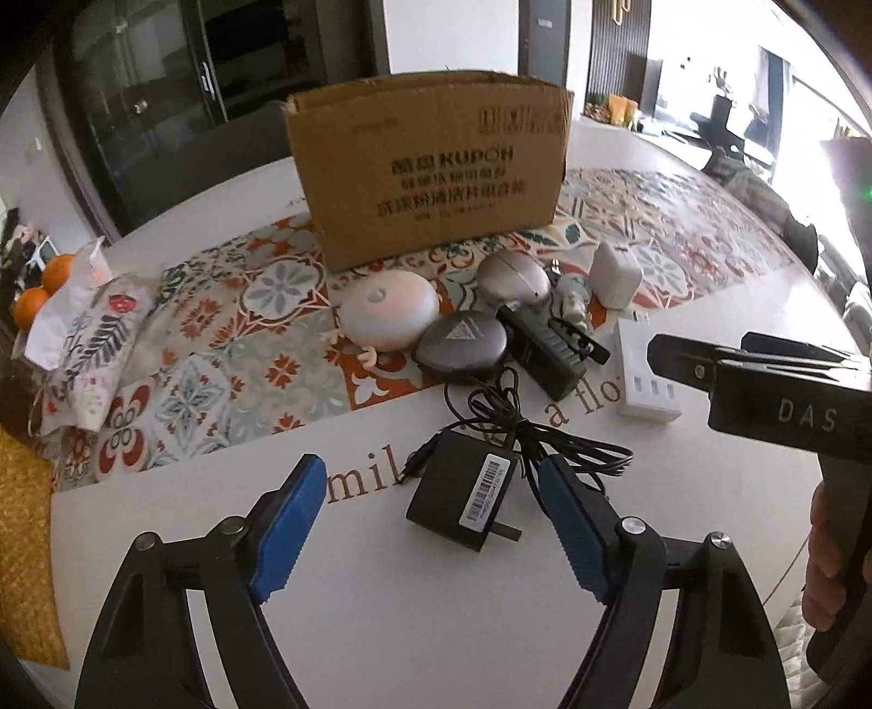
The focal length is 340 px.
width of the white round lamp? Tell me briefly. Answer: Best guess: 2.8 in.
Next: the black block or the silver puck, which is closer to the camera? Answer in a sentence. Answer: It's the black block.
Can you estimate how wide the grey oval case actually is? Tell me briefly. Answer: Best guess: 2.2 in.
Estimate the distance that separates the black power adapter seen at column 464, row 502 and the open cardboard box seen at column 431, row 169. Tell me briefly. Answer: Estimated: 9.0 in.
